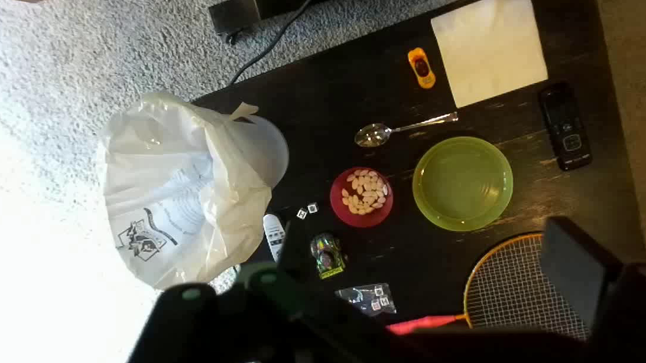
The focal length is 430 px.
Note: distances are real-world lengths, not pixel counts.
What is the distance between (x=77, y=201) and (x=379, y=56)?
1.167 meters

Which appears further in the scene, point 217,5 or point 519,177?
point 217,5

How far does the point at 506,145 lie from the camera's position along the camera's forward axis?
79.0cm

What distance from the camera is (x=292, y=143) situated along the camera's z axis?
2.860 ft

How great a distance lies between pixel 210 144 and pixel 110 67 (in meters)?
0.995

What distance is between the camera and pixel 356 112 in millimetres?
829

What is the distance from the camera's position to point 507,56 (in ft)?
2.466

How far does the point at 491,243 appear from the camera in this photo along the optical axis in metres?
0.842

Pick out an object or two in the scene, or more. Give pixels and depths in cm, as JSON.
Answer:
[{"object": "white sheet", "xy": [490, 47], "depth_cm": 75.3}, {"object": "orange toy car", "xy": [421, 69], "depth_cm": 78.3}, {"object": "spoon", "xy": [374, 135], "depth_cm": 83.2}, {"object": "green plate", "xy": [463, 183], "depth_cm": 82.2}, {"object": "badminton racket", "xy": [514, 289], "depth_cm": 82.9}, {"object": "black table", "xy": [328, 102], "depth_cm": 83.5}]

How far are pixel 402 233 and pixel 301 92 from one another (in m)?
0.346

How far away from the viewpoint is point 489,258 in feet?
2.713

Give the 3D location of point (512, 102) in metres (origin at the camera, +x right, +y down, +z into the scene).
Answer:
(0.343, -0.144, 0.769)

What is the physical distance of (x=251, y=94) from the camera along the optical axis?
2.832ft

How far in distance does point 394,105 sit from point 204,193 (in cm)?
40.8

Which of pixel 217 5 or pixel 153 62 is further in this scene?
pixel 153 62

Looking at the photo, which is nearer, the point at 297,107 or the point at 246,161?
the point at 246,161

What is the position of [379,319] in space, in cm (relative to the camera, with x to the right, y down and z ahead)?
(12.1, 29.8, 92.6)

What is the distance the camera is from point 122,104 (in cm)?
137.3
